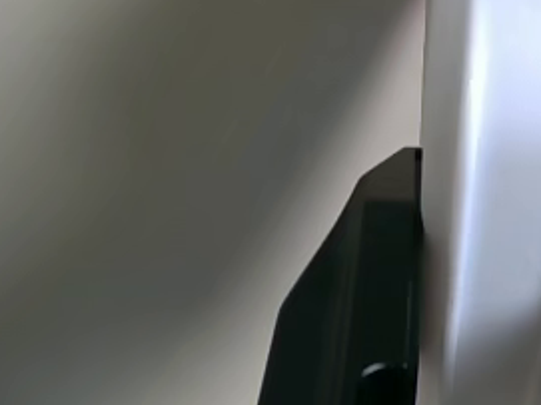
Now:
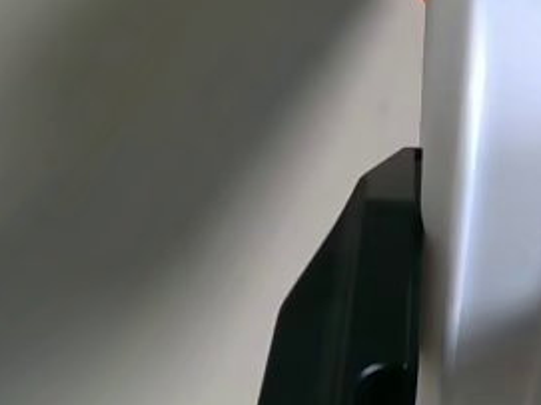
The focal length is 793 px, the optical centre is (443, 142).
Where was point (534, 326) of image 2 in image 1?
moved
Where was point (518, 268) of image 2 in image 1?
moved
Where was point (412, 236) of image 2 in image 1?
on the gripper
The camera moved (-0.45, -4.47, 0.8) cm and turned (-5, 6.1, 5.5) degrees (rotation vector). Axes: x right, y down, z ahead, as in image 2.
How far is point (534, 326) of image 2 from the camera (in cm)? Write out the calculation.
Same point in image 1: it moved, so can't triangulate
Depth ≈ 10.0 cm
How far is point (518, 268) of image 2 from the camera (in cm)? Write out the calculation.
Same point in image 1: it moved, so can't triangulate
Depth ≈ 9.4 cm
